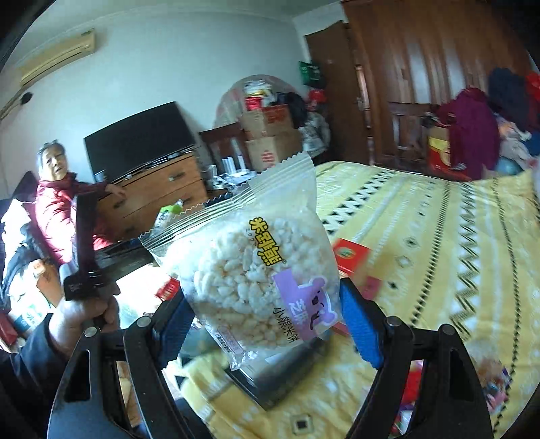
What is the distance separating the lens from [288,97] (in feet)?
6.322

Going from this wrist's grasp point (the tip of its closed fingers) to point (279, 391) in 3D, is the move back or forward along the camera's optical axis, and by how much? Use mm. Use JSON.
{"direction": "forward", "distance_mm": 122}

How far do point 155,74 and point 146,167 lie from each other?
0.933 meters

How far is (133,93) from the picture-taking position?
119.4cm

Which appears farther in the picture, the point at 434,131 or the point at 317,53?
the point at 317,53

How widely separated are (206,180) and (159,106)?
0.799 meters

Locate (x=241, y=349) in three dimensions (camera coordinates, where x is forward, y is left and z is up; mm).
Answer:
(97, 15, -67)

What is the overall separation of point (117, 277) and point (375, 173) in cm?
126.5

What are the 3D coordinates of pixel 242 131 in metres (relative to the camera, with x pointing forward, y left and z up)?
(1.873, 0.258, 0.908)

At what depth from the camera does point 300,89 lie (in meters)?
2.309

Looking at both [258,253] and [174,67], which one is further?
[174,67]

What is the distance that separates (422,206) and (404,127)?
1.269 m

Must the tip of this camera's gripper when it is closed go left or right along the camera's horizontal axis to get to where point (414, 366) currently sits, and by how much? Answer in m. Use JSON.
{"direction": "right", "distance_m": 0.281}

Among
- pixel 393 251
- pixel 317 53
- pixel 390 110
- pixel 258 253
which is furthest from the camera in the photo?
pixel 317 53

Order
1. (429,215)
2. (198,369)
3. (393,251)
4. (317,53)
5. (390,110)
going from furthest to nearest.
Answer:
(317,53), (390,110), (429,215), (393,251), (198,369)

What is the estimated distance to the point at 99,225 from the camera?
0.756m

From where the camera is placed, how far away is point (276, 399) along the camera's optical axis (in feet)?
0.836

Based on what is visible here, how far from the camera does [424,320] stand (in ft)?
1.108

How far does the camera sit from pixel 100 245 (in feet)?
1.991

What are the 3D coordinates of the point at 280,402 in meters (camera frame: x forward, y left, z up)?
(0.272, -0.021, -0.322)

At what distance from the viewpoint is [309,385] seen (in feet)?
0.977

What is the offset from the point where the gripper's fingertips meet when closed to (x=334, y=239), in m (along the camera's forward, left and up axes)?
(0.528, -0.212, -0.012)

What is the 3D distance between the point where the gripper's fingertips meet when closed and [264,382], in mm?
236

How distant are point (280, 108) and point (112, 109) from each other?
4.979 ft

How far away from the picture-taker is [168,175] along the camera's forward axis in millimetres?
1251

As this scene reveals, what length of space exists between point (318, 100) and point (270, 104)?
3.100ft
